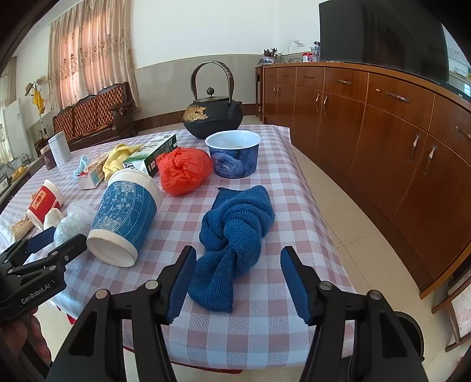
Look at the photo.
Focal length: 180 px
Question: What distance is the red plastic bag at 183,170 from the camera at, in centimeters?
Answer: approximately 21.9 centimeters

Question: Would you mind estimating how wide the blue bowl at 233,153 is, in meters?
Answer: approximately 0.067 meters

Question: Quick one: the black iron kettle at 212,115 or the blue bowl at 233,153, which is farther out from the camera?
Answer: the black iron kettle

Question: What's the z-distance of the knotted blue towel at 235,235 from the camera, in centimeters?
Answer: approximately 12.9 centimeters

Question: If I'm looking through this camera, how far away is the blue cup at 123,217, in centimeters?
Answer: approximately 13.4 centimeters

